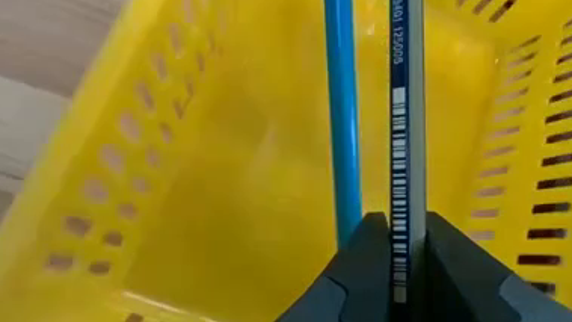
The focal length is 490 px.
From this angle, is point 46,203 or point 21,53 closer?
point 46,203

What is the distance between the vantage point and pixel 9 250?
0.295ft

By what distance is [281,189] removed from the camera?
5.84 inches

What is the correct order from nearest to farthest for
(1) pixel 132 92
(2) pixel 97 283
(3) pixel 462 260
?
(3) pixel 462 260
(1) pixel 132 92
(2) pixel 97 283

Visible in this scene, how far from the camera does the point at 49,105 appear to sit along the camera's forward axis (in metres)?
0.141

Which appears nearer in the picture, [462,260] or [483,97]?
[462,260]

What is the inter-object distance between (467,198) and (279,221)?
62 millimetres

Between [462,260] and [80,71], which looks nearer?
[462,260]

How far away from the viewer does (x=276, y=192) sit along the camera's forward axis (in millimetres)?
148

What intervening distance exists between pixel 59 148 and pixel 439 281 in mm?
69

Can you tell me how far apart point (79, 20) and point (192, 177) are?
5.6cm

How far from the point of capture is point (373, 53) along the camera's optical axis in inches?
6.54

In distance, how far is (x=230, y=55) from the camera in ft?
0.509

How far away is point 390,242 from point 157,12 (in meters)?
0.063

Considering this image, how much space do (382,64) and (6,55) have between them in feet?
0.362

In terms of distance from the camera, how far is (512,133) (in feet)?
0.492

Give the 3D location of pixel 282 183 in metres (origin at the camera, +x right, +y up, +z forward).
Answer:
(0.000, -0.007, 0.149)

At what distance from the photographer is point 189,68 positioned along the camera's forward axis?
0.445 feet

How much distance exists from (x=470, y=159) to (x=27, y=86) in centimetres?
13.4

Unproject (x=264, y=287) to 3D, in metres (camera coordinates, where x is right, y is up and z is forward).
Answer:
(-0.005, -0.036, 0.141)

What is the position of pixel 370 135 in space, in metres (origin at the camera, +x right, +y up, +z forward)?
(0.028, 0.008, 0.159)

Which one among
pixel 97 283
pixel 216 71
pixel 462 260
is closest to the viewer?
pixel 462 260

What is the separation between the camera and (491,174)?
0.493 feet
